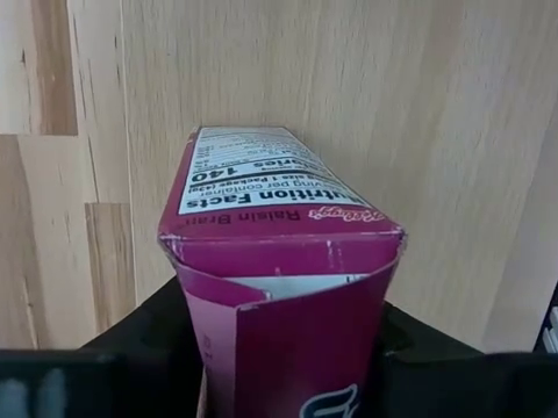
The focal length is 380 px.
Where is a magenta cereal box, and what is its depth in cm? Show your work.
Location: (281, 273)
Edges: (177, 272), (393, 272)
Size in the image = 393 − 177 = 216 px
True size ≈ 3.2 cm
Depth = focal length × true size / size in the image = 380 × 3.2 / 216 = 5.6 cm
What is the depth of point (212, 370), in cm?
6.3
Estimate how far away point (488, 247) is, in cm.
19.9
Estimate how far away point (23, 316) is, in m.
0.249
